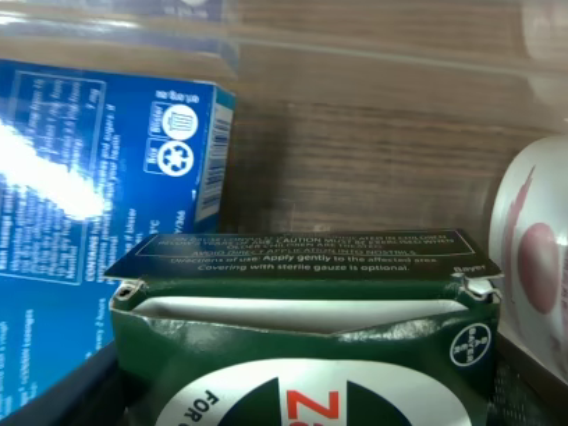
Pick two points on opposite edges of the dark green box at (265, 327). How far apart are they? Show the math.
Physical size ≈ 5.8 cm
Opposite edges: (114, 327), (496, 327)
Size in pixels = 496 - 114 = 382 px
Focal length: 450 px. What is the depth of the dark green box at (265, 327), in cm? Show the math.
Depth = focal length × physical size / size in pixels = 450 × 5.8 / 382 = 6.8 cm
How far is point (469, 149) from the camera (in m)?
0.146
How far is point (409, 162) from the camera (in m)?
0.146
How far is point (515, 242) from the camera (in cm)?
11.5
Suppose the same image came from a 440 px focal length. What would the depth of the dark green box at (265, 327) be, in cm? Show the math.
Depth = focal length × physical size / size in pixels = 440 × 5.8 / 382 = 6.7 cm
